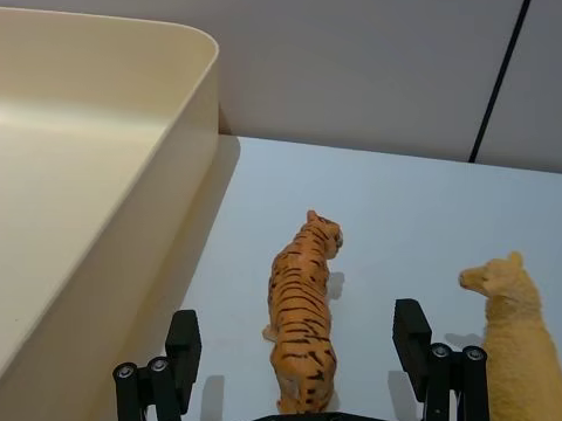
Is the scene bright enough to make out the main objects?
Yes, the lighting is soft but bright enough to see the main objects clearly.
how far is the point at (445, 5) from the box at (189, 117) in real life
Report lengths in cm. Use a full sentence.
The vector from the box at (189, 117) to the point at (445, 5) has a length of 17.2 cm.
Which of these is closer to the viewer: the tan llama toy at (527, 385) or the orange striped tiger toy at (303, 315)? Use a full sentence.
Between the tan llama toy at (527, 385) and the orange striped tiger toy at (303, 315), the one closer to the camera is the tan llama toy.
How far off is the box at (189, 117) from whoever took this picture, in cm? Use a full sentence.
In camera coordinates, the box at (189, 117) has a depth of 23.9 cm.
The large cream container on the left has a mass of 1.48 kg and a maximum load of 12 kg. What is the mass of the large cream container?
The large cream container has a mass of 1.48 kg.
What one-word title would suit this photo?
Toys
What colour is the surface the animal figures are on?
Pale bluish white
